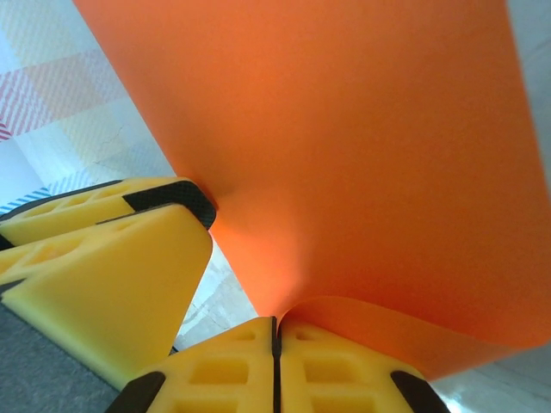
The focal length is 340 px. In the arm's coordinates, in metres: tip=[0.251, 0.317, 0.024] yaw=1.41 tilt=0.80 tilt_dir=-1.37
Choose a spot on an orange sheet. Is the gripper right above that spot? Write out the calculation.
Orange sheet: at (355, 135)
Going straight down, the gripper lands at: (305, 306)
Offset right in the image ≈ 0.007 m
Offset up in the image ≈ 0.058 m
Image right, in the arm's axes = (cos(yaw), sin(yaw)) = (cos(1.41), sin(1.41)) = (0.160, 0.987)
Image up, in the arm's axes = (-sin(yaw), cos(yaw)) = (-0.987, 0.160)
Move = offset right × image right + offset up × image up = 0.007 × (0.160, 0.987) + 0.058 × (-0.987, 0.160) = (-0.056, 0.016) m
Target = tip + move = (0.251, 0.317) + (-0.056, 0.016) = (0.195, 0.333) m
Distance to move = √((-0.056)² + 0.016²) = 0.058 m
Lined up (within 0.02 m)? 0.058 ≥ 0.02, so no
